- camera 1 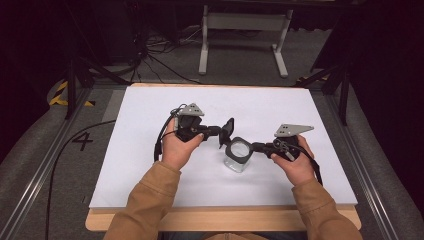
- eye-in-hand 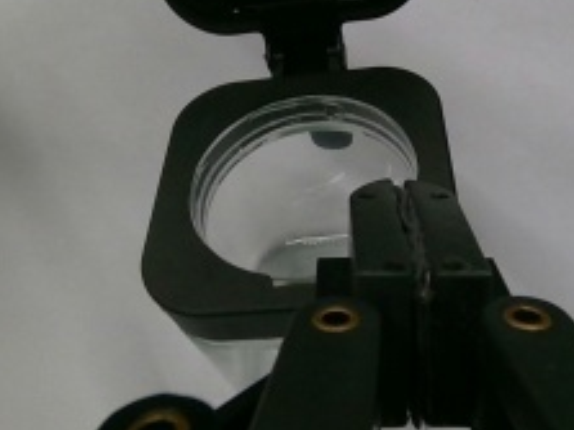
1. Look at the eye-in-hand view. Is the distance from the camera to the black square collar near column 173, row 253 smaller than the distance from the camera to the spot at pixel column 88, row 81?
yes
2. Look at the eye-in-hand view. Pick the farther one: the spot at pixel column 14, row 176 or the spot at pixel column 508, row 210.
the spot at pixel column 14, row 176
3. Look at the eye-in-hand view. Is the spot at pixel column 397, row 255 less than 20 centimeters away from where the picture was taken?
yes
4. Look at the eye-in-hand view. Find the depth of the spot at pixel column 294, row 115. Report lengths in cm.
about 15.6 centimeters
